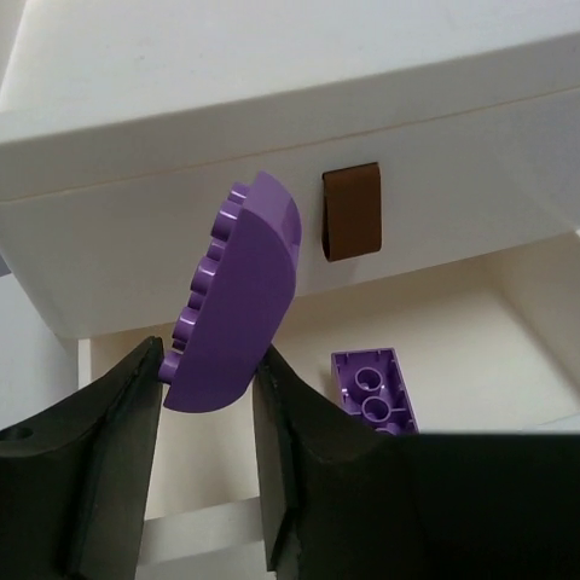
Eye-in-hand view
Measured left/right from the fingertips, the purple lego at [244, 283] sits 1.0 centimeters to the right.
